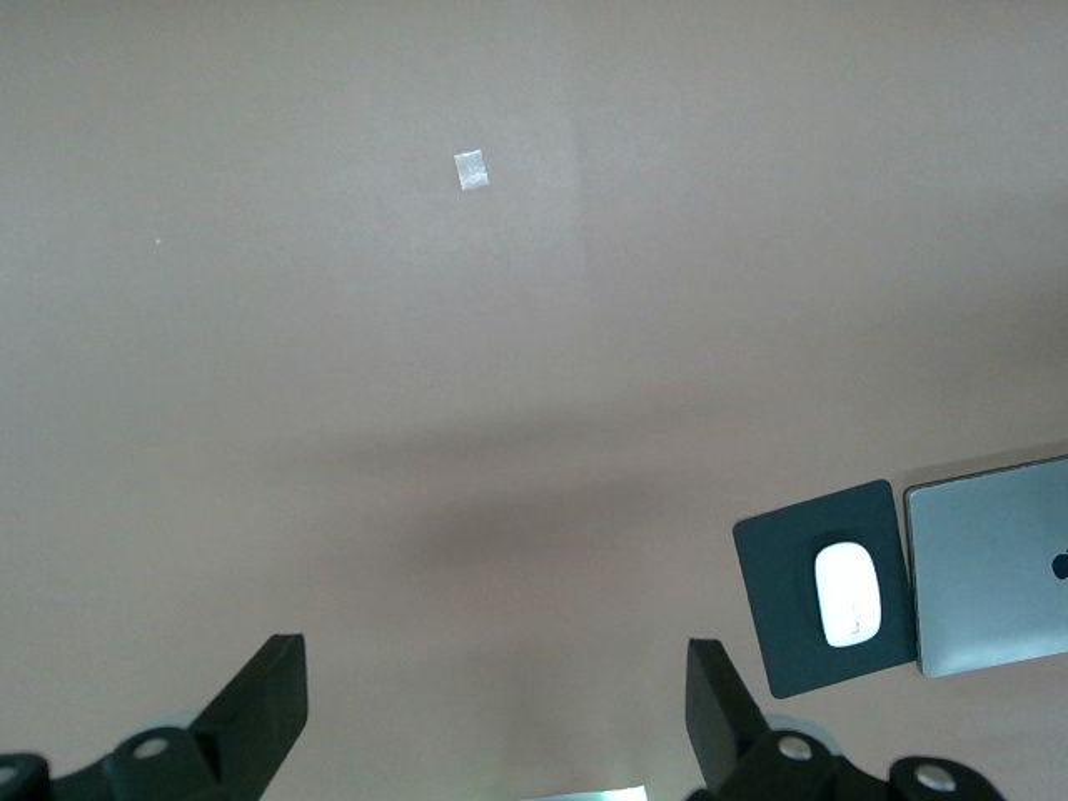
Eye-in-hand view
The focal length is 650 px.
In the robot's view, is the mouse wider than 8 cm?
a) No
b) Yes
a) No
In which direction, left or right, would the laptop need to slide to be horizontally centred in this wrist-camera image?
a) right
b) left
b) left
